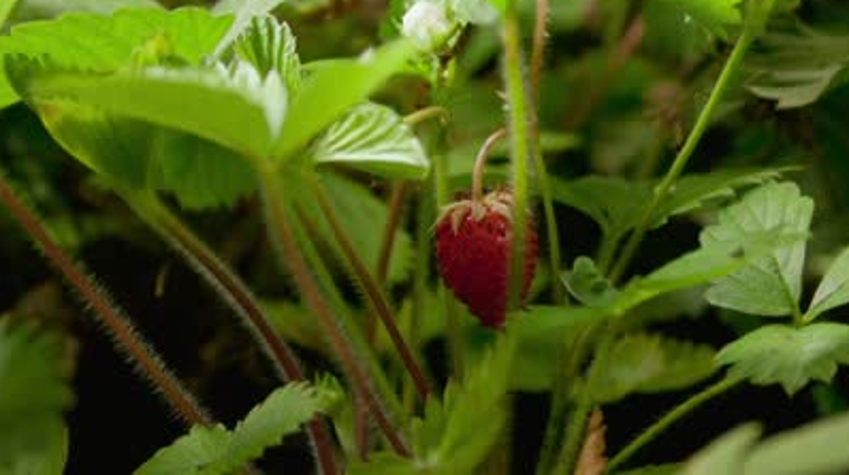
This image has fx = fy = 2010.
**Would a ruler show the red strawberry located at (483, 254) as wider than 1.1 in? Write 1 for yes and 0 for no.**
0

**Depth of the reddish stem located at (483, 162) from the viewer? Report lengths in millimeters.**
228 mm

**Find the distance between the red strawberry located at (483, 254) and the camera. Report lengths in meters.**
0.219 m

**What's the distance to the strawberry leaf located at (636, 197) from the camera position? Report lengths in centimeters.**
24.4 cm

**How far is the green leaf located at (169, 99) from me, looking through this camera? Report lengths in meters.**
0.188 m

